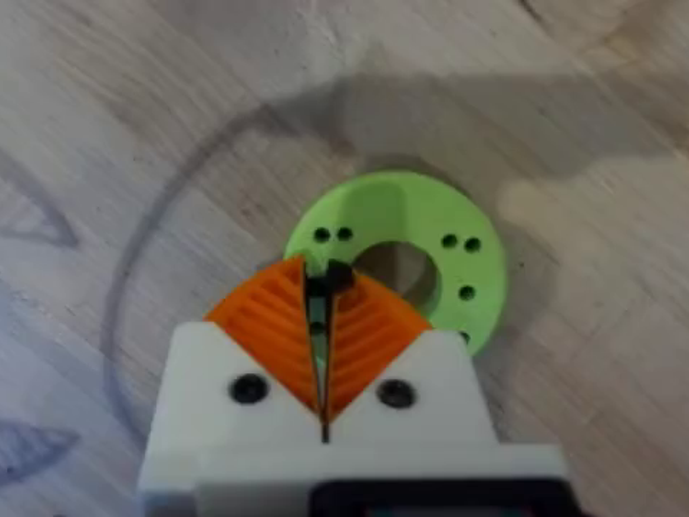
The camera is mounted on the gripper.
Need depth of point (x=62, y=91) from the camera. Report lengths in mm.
Close to 207 millimetres.
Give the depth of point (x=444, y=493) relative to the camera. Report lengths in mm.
I'd estimate 100 millimetres.
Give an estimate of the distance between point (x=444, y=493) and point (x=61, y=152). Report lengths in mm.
Somewhere around 199 millimetres.
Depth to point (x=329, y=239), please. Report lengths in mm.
Close to 192 millimetres.
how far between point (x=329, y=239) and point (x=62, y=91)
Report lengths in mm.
Somewhere around 126 millimetres.
